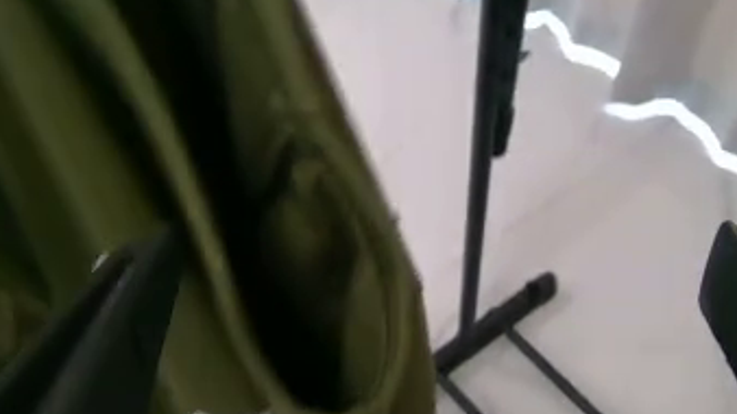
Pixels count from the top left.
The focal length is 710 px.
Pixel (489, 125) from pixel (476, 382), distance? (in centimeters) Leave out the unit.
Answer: 51.4
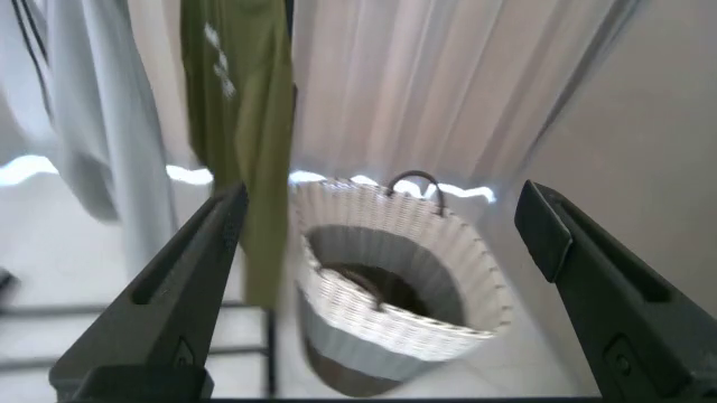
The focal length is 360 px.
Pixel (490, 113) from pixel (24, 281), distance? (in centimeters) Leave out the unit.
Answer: 170.2
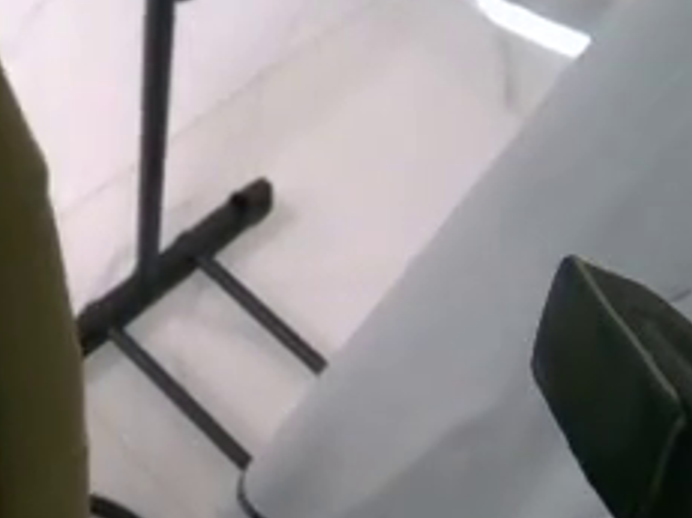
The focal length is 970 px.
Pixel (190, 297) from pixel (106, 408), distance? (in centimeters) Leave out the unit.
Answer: 17.2
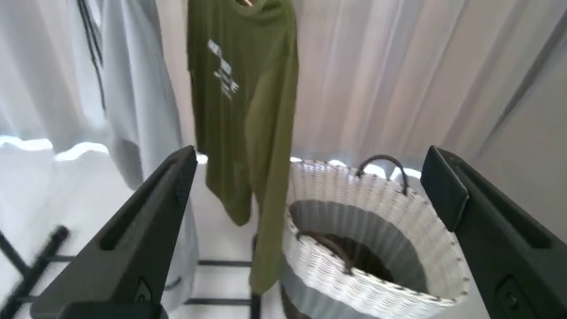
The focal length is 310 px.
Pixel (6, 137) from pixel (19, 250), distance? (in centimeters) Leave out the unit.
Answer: 72.5
